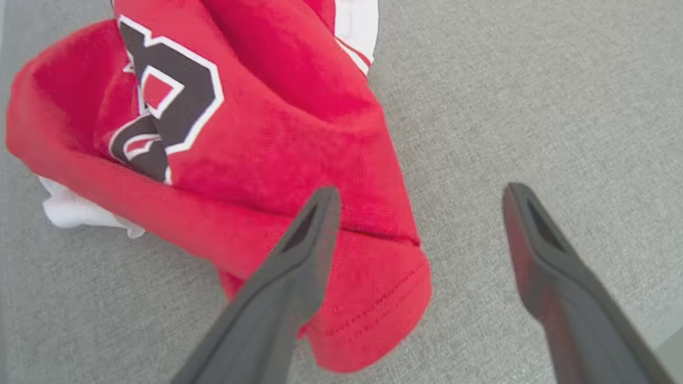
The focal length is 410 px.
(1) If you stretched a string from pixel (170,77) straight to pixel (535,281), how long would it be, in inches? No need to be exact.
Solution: Estimated: 6 in.
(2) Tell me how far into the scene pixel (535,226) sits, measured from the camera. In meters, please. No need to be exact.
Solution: 0.09 m, roughly.
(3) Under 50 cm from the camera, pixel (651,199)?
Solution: yes
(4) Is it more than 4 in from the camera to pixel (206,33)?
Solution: yes
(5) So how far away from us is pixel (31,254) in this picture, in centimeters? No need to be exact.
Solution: Looks like 22 cm.
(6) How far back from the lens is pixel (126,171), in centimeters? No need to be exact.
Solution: Around 18 cm.
